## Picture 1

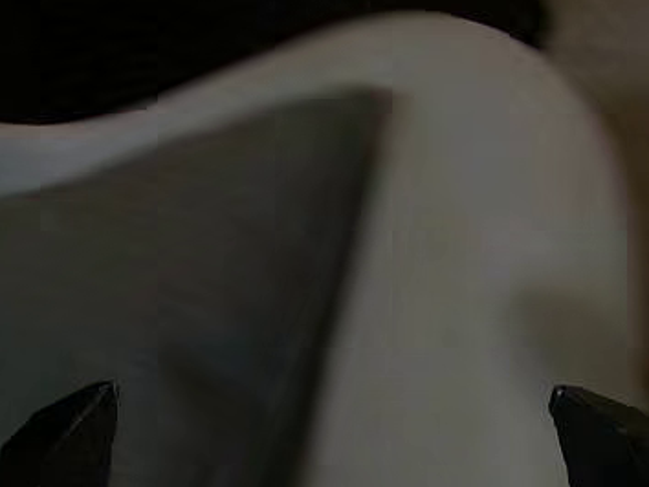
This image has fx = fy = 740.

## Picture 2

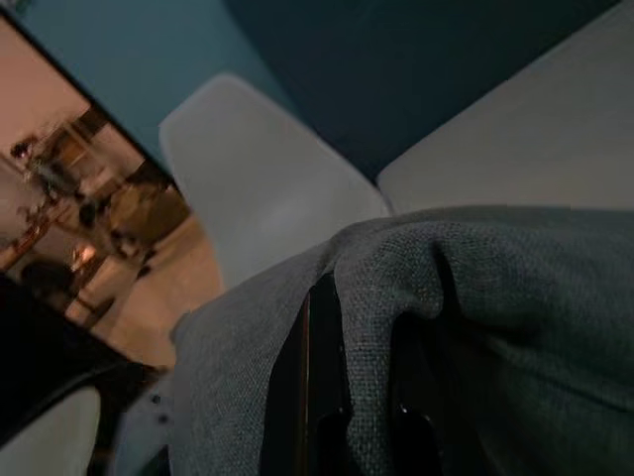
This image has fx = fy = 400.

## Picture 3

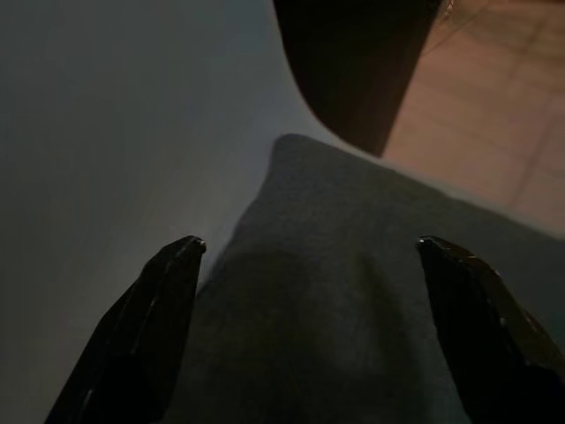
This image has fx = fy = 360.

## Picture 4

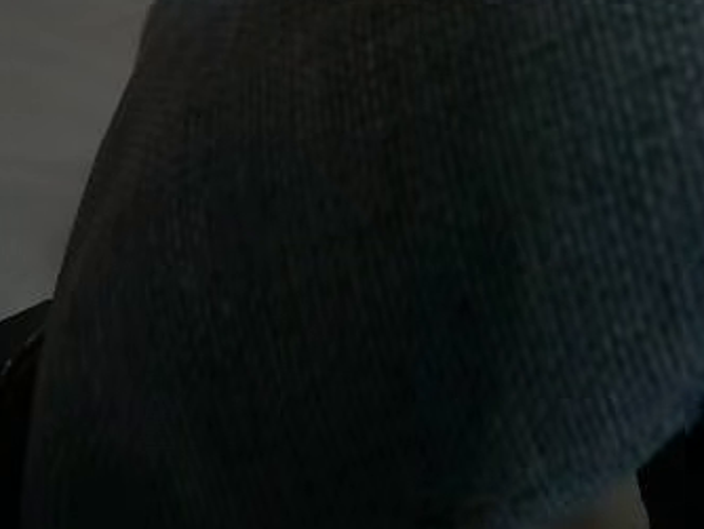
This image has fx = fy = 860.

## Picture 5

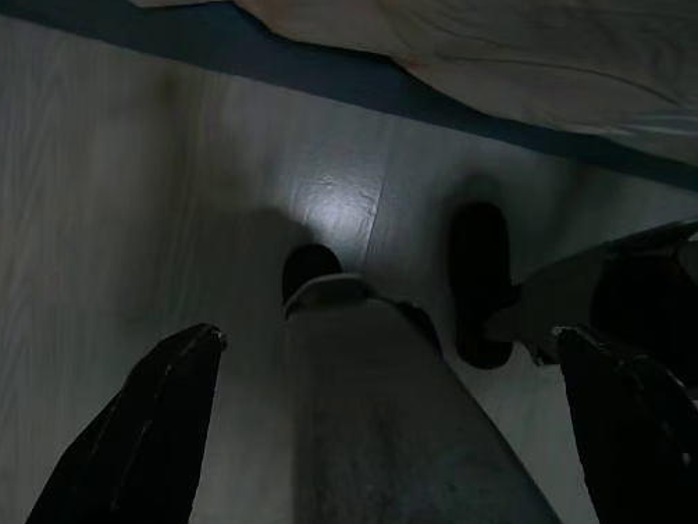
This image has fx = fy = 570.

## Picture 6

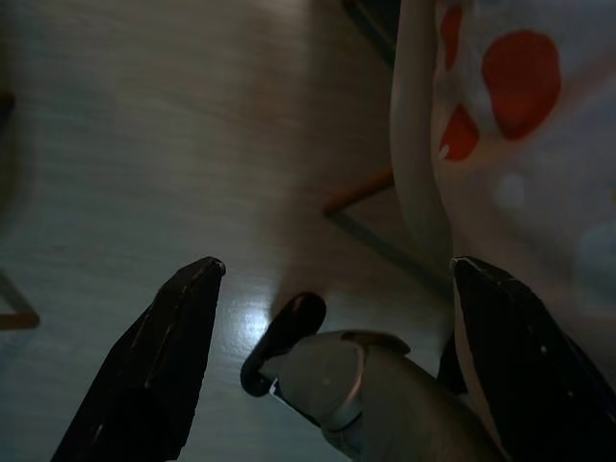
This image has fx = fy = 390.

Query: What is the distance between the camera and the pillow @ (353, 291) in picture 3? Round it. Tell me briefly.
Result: 17 cm from the camera.
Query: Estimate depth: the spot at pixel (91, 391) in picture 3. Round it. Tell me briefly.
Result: Roughly 6 cm from the viewpoint.
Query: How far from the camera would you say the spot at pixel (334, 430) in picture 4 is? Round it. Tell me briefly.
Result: 6 cm.
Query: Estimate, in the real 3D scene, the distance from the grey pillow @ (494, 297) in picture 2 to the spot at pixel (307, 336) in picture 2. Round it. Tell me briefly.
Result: 4 cm or so.
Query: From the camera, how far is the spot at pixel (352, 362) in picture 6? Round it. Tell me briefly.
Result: That's 29 cm.
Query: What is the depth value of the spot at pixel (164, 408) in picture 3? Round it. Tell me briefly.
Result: I'd estimate 8 cm.
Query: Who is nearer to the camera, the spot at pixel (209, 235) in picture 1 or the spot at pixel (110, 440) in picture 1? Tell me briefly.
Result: The spot at pixel (110, 440) in picture 1 is nearer the lens.
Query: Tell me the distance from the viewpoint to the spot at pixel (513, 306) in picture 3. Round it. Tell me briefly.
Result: Roughly 7 cm from the viewpoint.
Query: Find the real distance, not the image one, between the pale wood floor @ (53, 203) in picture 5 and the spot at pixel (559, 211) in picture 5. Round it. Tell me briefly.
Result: The distance is about 54 cm.
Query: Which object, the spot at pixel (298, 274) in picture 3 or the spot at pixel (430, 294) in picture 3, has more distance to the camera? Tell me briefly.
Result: The spot at pixel (298, 274) in picture 3 is the farther one.
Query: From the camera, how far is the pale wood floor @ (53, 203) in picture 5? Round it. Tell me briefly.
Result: 57 cm or so.
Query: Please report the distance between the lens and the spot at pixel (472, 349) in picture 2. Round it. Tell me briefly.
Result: The spot at pixel (472, 349) in picture 2 sits about 9 cm away.
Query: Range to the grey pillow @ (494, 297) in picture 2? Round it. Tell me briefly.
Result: 8 cm or so.
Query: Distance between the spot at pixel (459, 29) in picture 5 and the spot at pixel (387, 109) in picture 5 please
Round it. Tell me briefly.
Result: ~31 cm
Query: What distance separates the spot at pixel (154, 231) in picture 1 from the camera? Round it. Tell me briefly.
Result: Approximately 33 cm.
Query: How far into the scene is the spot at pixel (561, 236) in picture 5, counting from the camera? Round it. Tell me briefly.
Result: 63 cm or so.
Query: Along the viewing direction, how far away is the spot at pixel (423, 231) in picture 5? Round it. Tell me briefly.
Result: I'd estimate 62 cm.
